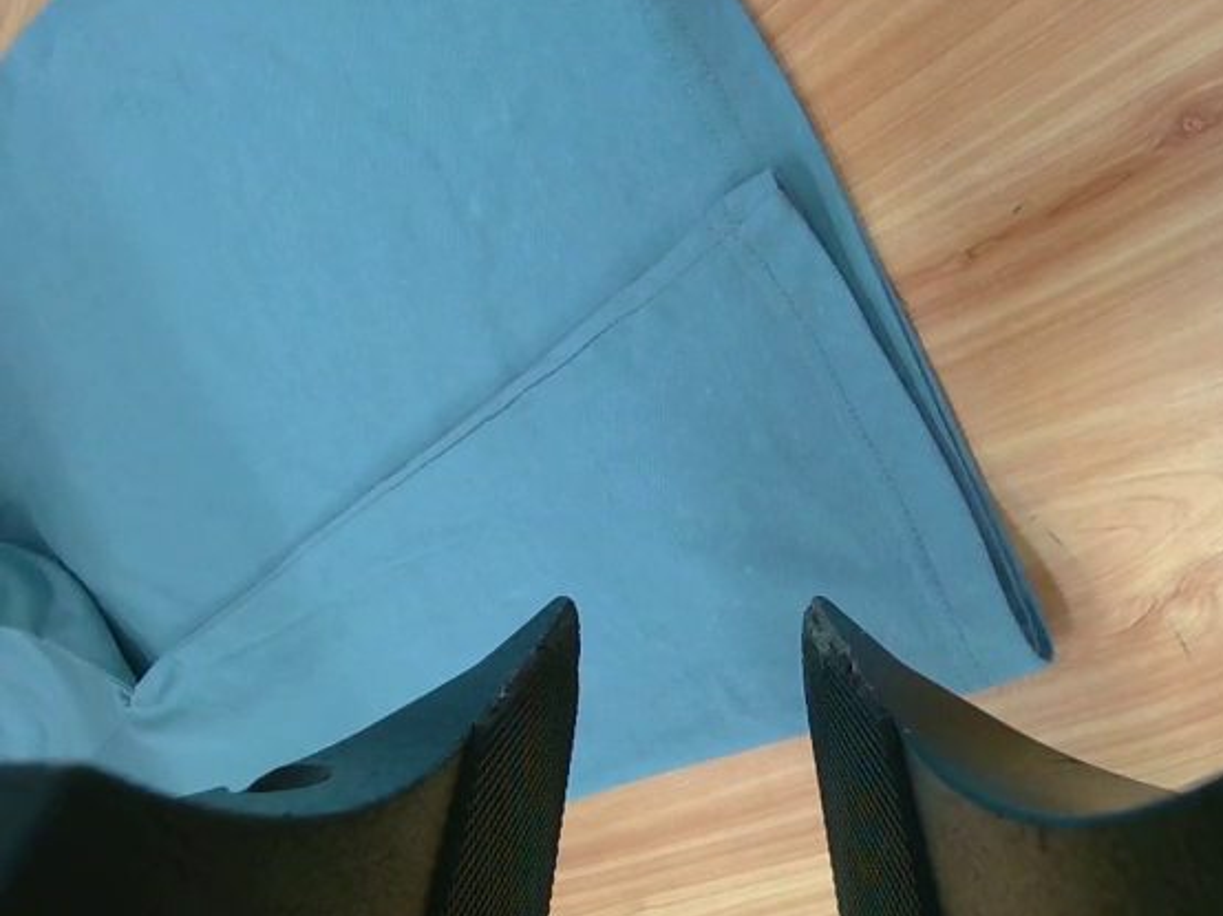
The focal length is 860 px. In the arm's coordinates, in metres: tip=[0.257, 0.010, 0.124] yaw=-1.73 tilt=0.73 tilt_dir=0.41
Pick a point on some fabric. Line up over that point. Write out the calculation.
Fabric: at (420, 294)
Spot straight below the gripper: (861, 487)
Error right in the picture ≈ -0.156 m
Error up in the picture ≈ 0.053 m
Picture right, in the arm's axes = (cos(yaw), sin(yaw)) = (cos(-1.73), sin(-1.73)) = (-0.159, -0.987)
Picture up, in the arm's axes = (-sin(yaw), cos(yaw)) = (0.987, -0.159)
Move = error right × picture right + error up × picture up = -0.156 × (-0.159, -0.987) + 0.053 × (0.987, -0.159) = (0.077, 0.146) m
New position = tip + move = (0.257, 0.010) + (0.077, 0.146) = (0.334, 0.156) m
Distance to move = √(0.077² + 0.146²) = 0.165 m
Lined up before moving (within 0.02 m)? 0.165 ≥ 0.02, so no
